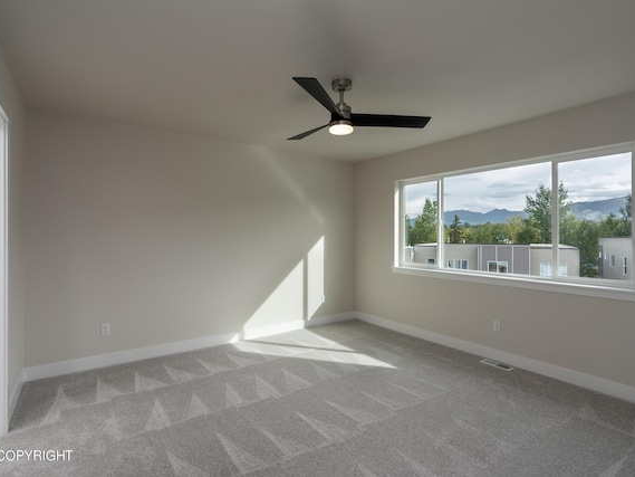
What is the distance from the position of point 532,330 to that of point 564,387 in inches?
22.0

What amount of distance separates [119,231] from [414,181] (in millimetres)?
3747

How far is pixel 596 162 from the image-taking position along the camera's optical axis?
3.32 metres

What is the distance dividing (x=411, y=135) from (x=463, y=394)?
275 cm

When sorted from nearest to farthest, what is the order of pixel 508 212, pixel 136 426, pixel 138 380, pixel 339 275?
pixel 136 426 < pixel 138 380 < pixel 508 212 < pixel 339 275

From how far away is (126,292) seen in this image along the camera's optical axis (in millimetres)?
3728

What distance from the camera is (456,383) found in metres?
3.30

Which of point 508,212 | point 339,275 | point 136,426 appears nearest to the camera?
point 136,426

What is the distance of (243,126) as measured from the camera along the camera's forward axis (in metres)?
3.80

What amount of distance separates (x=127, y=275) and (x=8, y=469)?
196 cm

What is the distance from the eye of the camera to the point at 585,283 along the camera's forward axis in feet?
11.0

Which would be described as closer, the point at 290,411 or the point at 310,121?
the point at 290,411

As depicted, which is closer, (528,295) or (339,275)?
(528,295)

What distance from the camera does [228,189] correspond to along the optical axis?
439 cm

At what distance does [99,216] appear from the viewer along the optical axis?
3.56m

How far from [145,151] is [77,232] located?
109 centimetres

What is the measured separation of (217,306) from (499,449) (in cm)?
318

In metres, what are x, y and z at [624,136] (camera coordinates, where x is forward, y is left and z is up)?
(3.03, -2.56, 0.85)

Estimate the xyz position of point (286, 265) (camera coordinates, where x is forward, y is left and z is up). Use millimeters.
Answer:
(4947, 443, -374)

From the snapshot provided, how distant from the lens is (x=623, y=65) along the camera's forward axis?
2509 mm

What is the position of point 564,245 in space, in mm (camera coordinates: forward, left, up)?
(3547, -2420, -65)

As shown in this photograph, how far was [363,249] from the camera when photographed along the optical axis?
18.4ft

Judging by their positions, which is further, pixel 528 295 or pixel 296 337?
pixel 296 337
